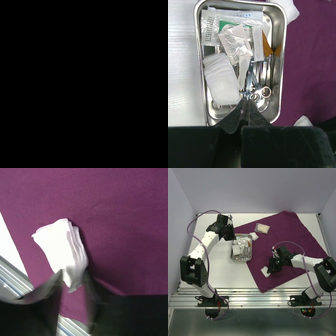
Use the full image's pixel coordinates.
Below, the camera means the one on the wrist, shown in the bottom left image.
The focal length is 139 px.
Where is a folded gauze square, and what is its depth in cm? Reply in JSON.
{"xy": [60, 248], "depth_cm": 13.6}
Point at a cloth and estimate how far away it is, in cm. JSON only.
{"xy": [122, 220], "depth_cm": 9.8}
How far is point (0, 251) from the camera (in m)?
0.264
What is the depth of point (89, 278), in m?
0.110
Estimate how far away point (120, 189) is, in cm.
8.8
